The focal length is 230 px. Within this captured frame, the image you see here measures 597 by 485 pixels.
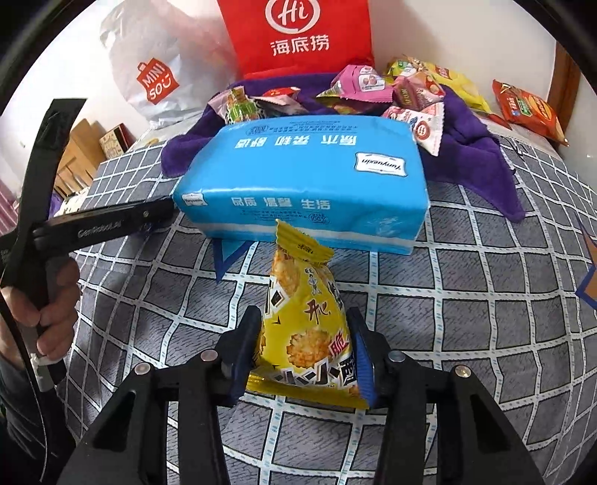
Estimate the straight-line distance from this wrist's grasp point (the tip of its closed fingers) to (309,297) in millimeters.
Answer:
43

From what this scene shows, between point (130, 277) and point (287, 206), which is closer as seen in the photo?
point (287, 206)

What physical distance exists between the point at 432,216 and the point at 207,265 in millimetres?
178

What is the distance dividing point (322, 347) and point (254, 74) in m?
0.431

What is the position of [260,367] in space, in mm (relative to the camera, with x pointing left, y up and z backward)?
(18, -47, -86)

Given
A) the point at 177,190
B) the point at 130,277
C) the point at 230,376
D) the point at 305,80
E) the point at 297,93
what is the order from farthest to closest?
the point at 305,80 > the point at 297,93 > the point at 130,277 > the point at 177,190 > the point at 230,376

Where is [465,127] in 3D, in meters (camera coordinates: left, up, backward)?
(-0.177, 0.139, -0.176)

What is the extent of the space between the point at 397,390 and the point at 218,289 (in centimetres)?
13.1

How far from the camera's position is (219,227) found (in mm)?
158

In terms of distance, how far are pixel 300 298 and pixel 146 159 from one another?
36.3 cm

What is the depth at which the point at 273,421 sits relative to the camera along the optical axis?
0.326 feet

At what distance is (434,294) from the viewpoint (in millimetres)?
126

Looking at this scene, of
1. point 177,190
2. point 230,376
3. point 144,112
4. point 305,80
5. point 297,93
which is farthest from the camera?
point 144,112

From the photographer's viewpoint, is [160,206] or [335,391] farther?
[160,206]

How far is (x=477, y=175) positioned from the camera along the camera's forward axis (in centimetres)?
14.8

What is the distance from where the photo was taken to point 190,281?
0.160m

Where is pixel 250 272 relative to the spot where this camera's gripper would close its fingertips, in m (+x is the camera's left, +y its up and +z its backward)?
(0.037, 0.024, -0.026)

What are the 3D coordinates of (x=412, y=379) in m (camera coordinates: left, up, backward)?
(-0.037, -0.042, -0.062)

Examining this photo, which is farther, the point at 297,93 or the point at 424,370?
the point at 297,93

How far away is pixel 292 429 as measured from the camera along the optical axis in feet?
0.314

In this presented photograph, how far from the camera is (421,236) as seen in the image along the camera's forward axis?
15.0cm

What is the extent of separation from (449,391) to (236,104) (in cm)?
27.4

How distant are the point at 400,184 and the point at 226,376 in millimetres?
112

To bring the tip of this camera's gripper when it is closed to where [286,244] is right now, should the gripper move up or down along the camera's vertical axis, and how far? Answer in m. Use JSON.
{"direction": "up", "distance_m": 0.040}

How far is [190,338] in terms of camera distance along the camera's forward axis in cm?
13.4

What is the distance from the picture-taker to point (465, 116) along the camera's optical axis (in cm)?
18.4

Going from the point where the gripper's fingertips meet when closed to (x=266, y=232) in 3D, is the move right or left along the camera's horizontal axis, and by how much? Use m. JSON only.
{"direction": "left", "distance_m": 0.026}
